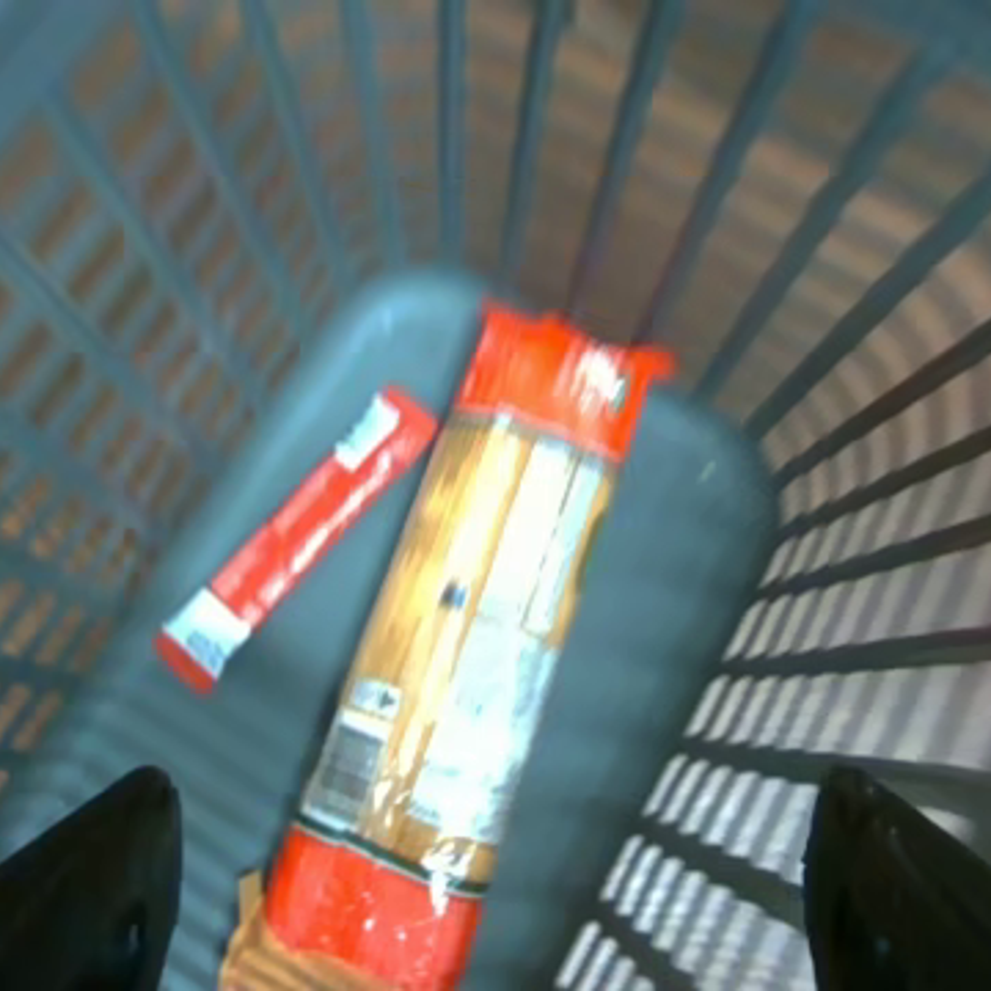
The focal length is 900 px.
Suppose a toy car drives from the red packet at pixel (221, 615) straight to the photo's right side. Does it have to cross the middle of the photo? -> Yes
If the barcode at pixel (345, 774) swapped spots with whatever lies at the centre of the frame, would the centre item head left or right? -> Left
